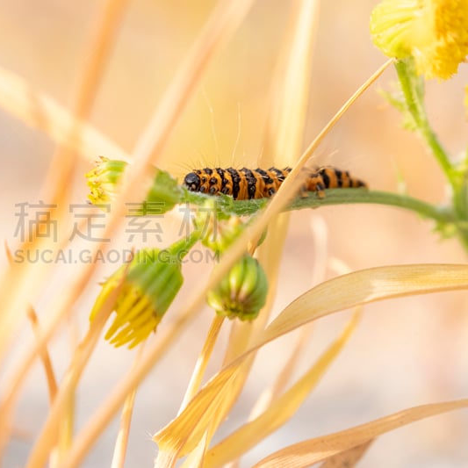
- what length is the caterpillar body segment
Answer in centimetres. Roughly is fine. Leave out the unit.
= 2
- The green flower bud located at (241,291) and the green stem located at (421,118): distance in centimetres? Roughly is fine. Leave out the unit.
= 4
